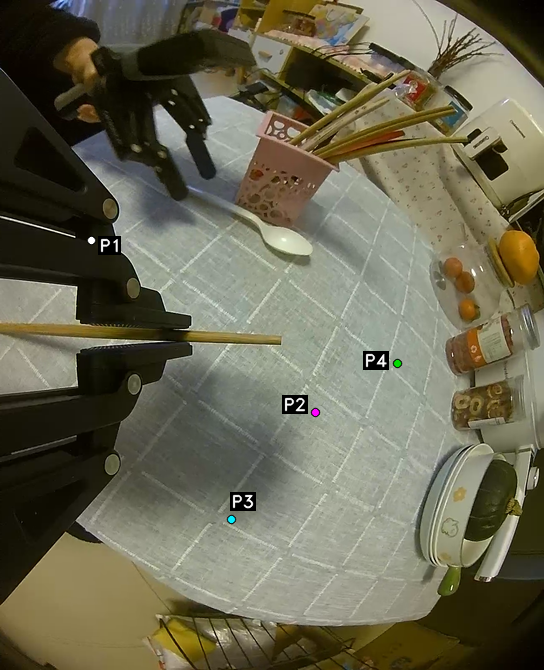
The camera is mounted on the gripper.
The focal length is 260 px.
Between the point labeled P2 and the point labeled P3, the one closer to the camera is the point labeled P3.
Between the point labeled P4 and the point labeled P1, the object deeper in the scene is the point labeled P4.
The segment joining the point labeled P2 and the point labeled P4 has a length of 123mm.
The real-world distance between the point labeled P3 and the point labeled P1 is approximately 199mm.
